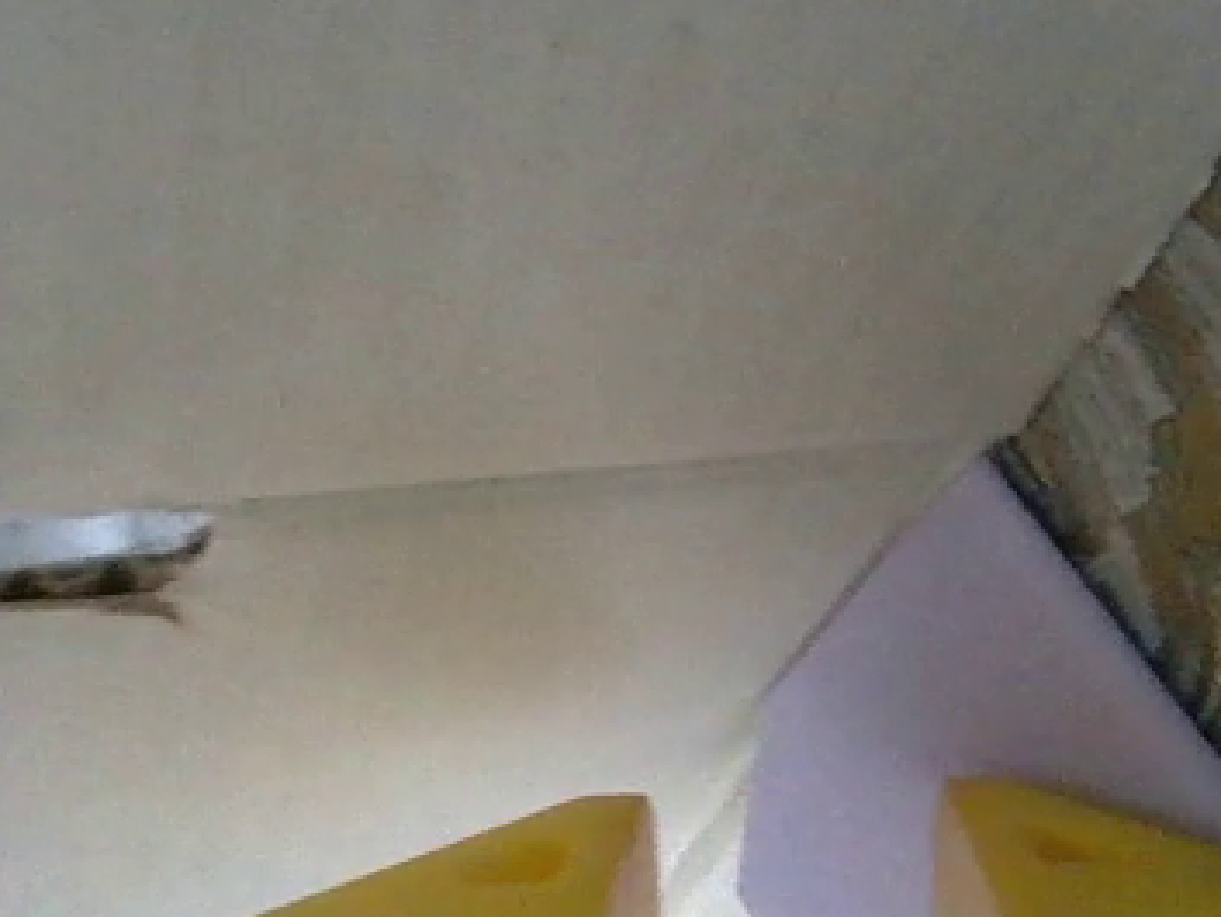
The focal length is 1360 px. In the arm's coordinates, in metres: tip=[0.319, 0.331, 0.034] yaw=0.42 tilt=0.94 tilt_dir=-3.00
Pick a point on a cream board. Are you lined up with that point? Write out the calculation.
Cream board: at (368, 202)
Going straight down, the gripper lands at: (944, 785)
Offset right in the image ≈ 0.010 m (measured parallel to the ground, though from here the point appears left of the landing spot)
Offset up in the image ≈ 0.048 m
Image right, in the arm's axes = (cos(yaw), sin(yaw)) = (cos(0.42), sin(0.42)) = (0.913, 0.408)
Image up, in the arm's axes = (-sin(yaw), cos(yaw)) = (-0.408, 0.913)
Move = offset right × image right + offset up × image up = 0.010 × (0.913, 0.408) + 0.048 × (-0.408, 0.913) = (-0.010, 0.048) m
New position = tip + move = (0.319, 0.331) + (-0.010, 0.048) = (0.309, 0.379) m
Distance to move = √((-0.010)² + 0.048²) = 0.049 m
Lined up (within 0.02 m)? 0.049 ≥ 0.02, so no
